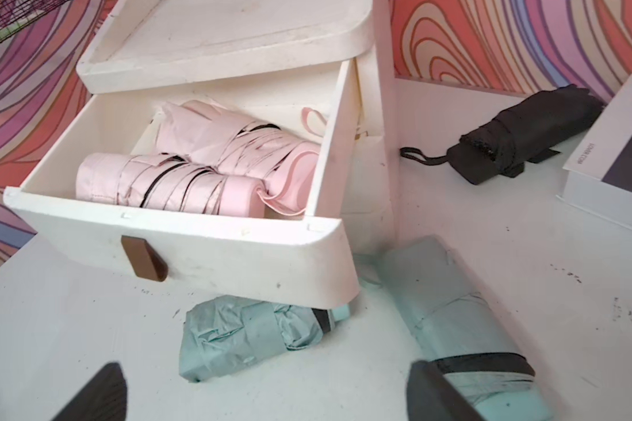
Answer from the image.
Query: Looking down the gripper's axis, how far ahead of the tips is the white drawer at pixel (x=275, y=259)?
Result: 113 millimeters
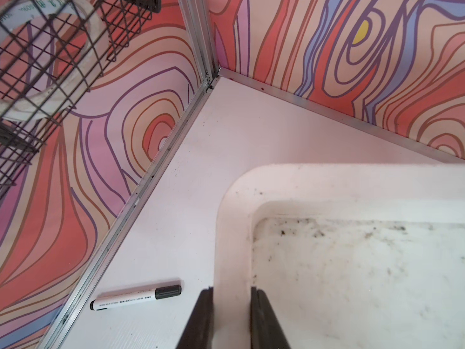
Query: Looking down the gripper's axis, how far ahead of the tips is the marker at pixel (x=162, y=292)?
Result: 158 millimeters
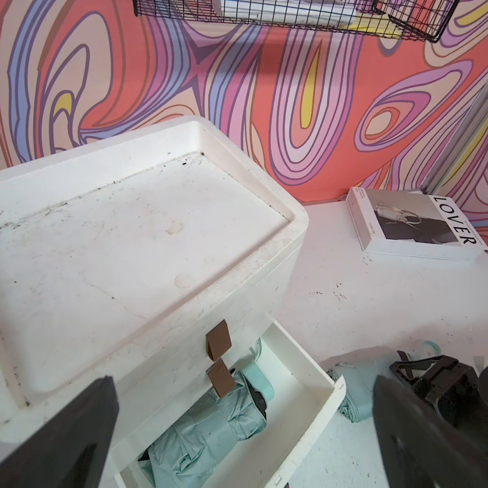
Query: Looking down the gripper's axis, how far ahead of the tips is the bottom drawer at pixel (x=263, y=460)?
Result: 126 millimeters
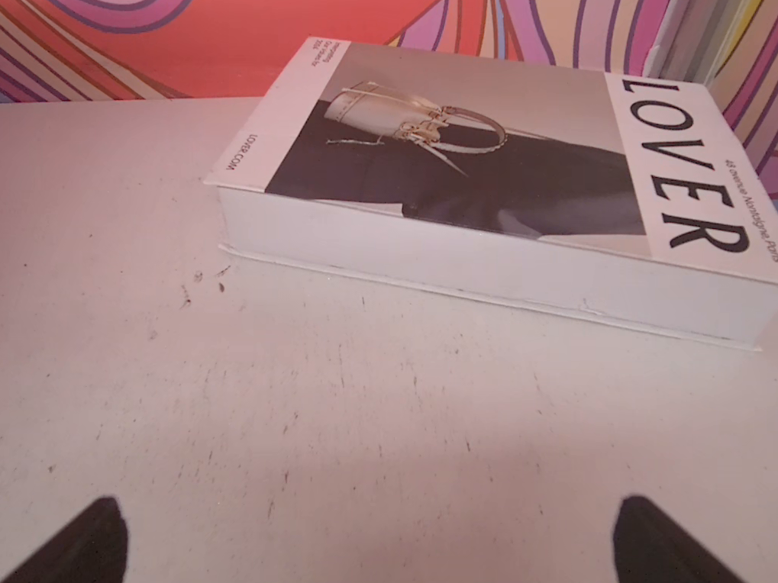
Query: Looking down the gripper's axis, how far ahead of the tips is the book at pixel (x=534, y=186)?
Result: 174 millimeters
